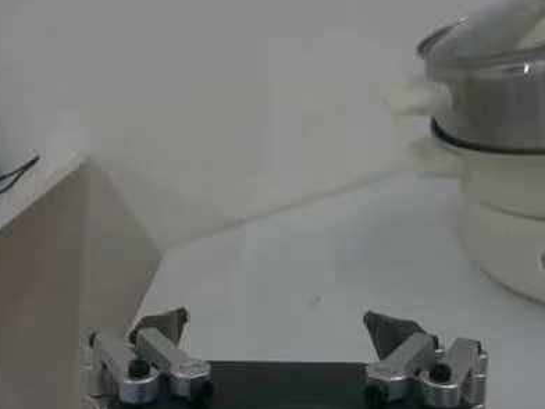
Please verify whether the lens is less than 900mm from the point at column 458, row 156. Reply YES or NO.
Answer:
YES
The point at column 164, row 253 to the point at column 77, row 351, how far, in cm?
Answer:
It's about 31.1cm.
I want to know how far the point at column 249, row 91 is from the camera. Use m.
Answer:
0.690m.
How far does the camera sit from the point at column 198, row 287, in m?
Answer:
Roughly 0.624m from the viewpoint.
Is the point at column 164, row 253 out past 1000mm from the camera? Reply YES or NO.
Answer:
NO
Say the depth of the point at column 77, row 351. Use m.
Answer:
It's 0.879m away.
